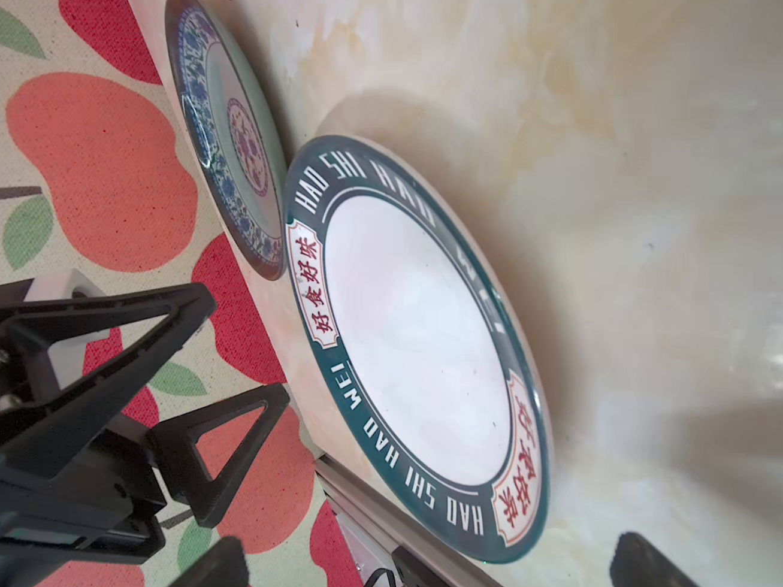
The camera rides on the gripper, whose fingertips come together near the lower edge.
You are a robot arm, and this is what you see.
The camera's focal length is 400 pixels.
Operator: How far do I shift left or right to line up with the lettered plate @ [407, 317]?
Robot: 0.3 inches left
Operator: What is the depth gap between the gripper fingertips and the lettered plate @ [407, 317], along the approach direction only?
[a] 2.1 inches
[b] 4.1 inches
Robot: b
